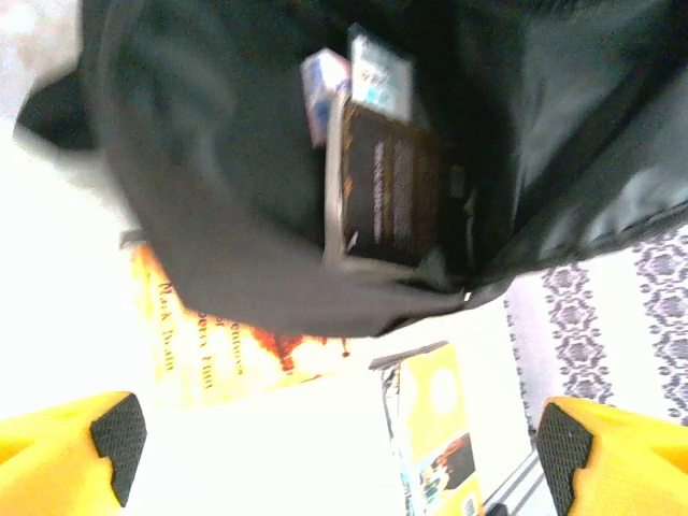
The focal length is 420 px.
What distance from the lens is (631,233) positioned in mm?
226

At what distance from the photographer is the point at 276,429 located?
331mm

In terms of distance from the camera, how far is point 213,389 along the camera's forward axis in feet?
0.894

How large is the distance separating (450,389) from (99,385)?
1.252 feet

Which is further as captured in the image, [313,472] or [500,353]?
[500,353]

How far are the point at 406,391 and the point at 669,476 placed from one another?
38.7cm

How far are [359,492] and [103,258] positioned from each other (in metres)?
0.293

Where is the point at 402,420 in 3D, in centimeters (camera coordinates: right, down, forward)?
(6.4, 15.6, 41.4)

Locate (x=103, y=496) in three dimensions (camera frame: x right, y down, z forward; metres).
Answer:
(-0.045, 0.045, 0.080)

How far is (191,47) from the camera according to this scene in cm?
24.6

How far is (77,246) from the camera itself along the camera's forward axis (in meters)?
0.255

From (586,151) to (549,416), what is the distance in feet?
0.702

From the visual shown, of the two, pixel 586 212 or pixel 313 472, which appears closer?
pixel 586 212

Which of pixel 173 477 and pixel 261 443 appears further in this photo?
pixel 261 443

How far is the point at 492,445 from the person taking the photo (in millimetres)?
563

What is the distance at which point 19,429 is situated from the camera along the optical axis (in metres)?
0.072

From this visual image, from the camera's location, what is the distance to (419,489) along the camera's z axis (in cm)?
41.5

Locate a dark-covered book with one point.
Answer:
(392, 199)
